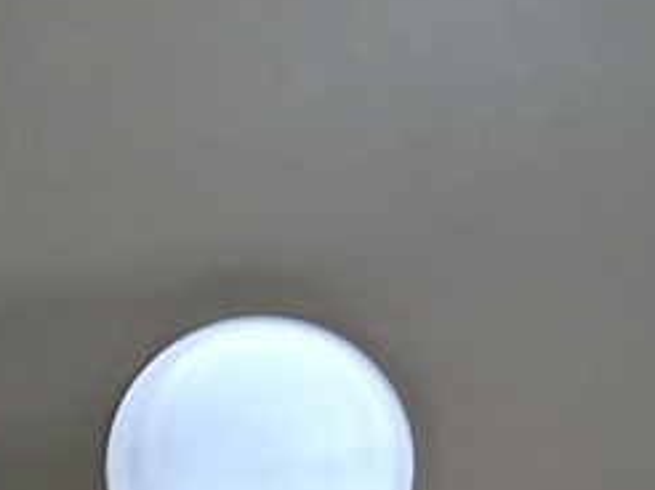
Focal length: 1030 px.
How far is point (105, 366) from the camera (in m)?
0.63
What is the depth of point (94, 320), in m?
0.62
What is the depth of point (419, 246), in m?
0.62
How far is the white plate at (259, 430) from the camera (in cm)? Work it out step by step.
True size: about 18.7 cm
Edge pixels: (107, 466), (414, 466)
Apparent size = 414 - 107 = 307 px
Depth = focal length * true size / apparent size = 1030 * 18.7 / 307 = 62.7 cm
